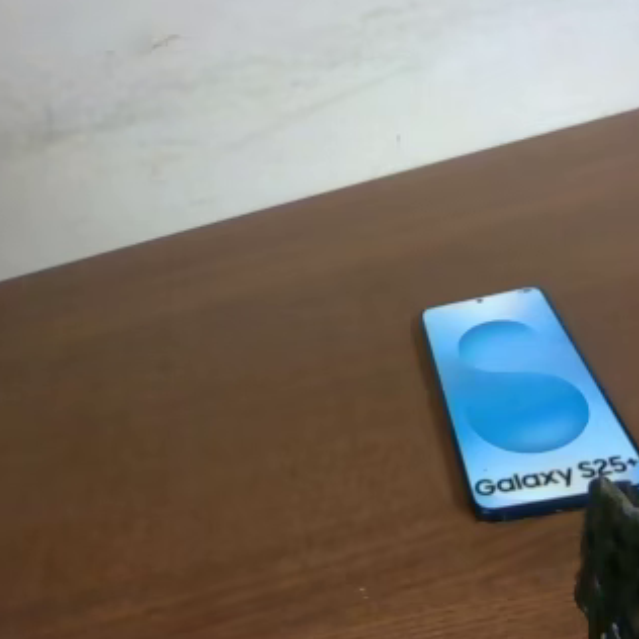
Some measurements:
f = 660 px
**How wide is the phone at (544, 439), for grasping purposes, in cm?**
7.4 cm

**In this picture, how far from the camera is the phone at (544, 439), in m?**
0.302 m

